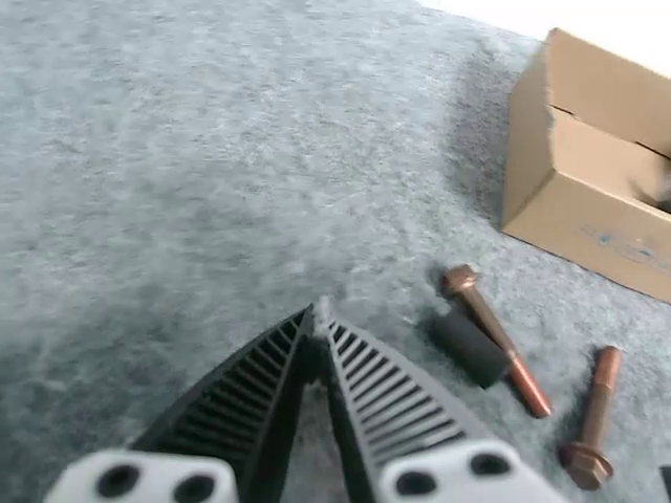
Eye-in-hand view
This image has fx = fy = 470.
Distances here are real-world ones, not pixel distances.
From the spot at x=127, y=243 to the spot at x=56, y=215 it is 31 mm.
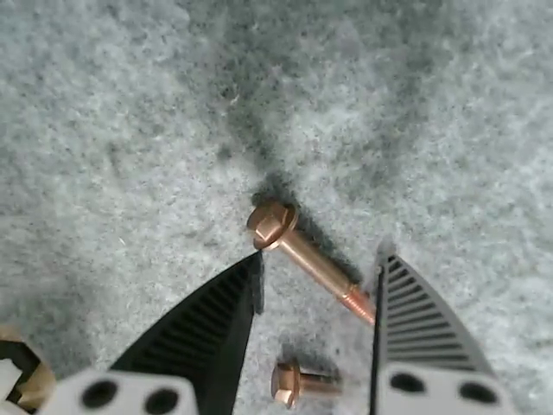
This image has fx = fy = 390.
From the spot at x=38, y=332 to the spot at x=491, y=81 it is 198 mm.
